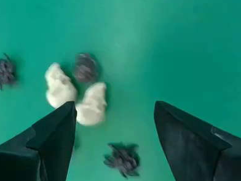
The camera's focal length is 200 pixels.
What 3D move, in the hand's own frame, puts the fingertips on the skulls seen at 59,88? No need to be exact. Spell it out.
four centimetres to the left, then zero centimetres up, then three centimetres forward

